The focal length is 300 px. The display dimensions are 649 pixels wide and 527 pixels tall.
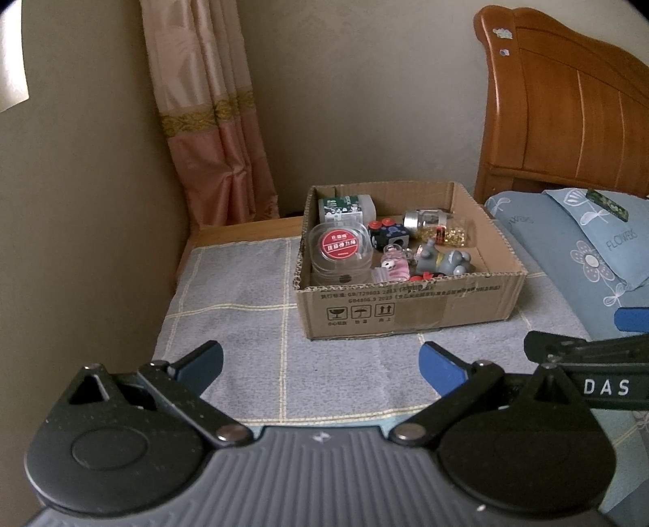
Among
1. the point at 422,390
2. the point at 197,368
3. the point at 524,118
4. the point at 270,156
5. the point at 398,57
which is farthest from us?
the point at 270,156

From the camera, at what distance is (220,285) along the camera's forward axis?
0.399m

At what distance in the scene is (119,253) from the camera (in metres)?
0.505

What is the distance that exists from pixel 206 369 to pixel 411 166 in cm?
101.7

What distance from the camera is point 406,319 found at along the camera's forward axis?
12.12 inches

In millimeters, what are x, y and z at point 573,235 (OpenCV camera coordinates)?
(685, -98, 604)

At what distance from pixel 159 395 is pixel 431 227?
0.400 meters

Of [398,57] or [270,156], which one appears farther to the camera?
[270,156]

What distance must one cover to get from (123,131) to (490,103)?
0.953 metres

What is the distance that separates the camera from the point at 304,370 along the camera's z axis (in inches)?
11.83

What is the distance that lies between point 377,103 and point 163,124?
636 millimetres

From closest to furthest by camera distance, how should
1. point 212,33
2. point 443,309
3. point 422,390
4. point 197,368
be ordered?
point 197,368, point 422,390, point 443,309, point 212,33

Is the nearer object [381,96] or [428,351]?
[428,351]

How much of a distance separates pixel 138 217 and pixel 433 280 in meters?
0.597

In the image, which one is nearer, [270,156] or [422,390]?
[422,390]

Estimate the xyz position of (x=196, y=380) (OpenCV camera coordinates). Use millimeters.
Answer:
(-50, 43, 107)

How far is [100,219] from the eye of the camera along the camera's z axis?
446 millimetres

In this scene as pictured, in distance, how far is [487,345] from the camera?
0.980 ft

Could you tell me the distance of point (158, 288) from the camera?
0.644 metres

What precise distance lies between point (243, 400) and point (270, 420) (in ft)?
0.117

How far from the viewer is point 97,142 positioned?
41.1 cm

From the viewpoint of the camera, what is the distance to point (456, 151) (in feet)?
3.024

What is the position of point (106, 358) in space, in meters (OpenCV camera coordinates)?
(-0.400, 0.162, 0.440)
